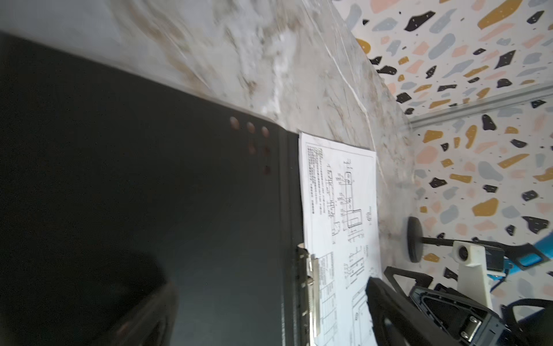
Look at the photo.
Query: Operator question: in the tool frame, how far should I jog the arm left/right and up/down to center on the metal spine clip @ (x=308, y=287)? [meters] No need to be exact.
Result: 0.04m right; 0.09m down
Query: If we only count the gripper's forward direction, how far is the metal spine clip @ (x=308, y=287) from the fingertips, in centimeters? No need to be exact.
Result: 6cm
